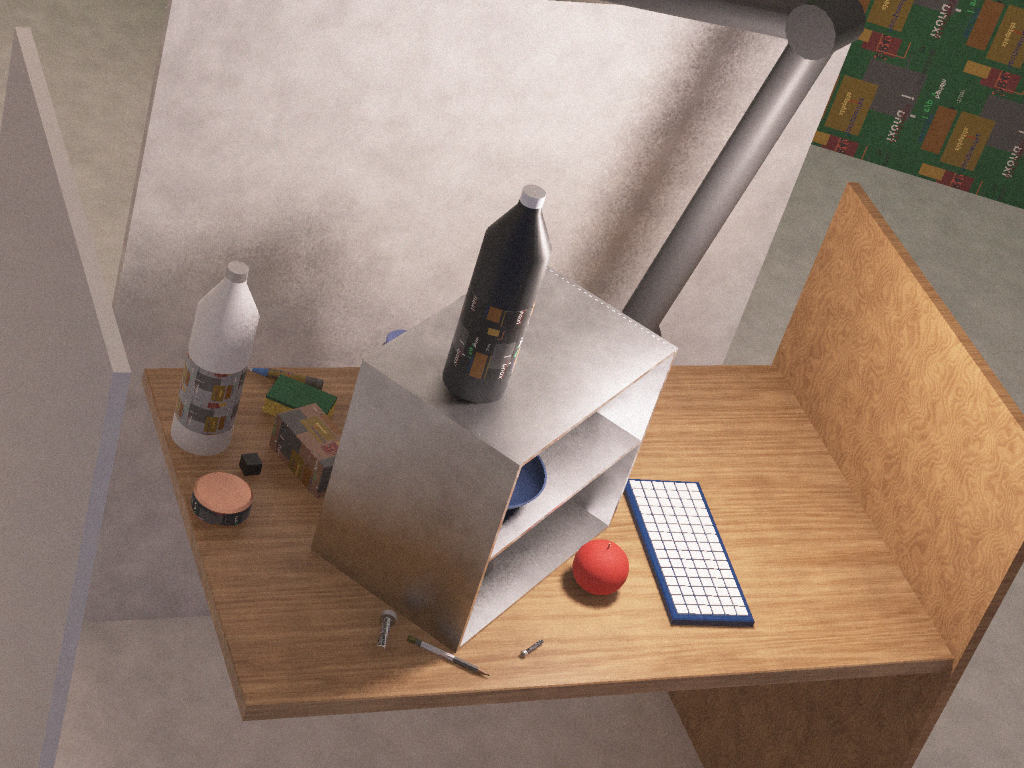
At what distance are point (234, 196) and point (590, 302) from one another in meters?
0.614

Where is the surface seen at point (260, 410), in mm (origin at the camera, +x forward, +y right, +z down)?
(3362, -378, 40)

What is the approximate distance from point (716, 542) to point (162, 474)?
984 mm

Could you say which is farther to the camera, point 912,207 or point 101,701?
point 912,207

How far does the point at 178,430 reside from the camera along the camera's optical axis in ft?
10.629

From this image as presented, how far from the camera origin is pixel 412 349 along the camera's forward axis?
2.992 meters

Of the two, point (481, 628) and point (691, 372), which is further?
point (691, 372)

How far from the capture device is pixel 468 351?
2.896m

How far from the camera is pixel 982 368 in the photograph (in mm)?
3266

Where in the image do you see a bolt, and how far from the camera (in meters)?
(386,623), 3.054 meters

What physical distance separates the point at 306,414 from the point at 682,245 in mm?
611

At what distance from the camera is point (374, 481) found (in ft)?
9.924

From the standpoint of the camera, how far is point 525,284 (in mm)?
2825

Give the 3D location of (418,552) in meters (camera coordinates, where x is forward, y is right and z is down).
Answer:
(3.030, -0.127, 0.228)

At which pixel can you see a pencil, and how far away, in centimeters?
(445,655), 304.9 centimeters

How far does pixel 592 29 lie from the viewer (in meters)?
3.432

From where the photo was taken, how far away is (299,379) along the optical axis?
3421mm

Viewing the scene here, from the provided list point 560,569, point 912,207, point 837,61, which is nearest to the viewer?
point 560,569

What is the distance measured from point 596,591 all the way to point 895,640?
1.554 ft
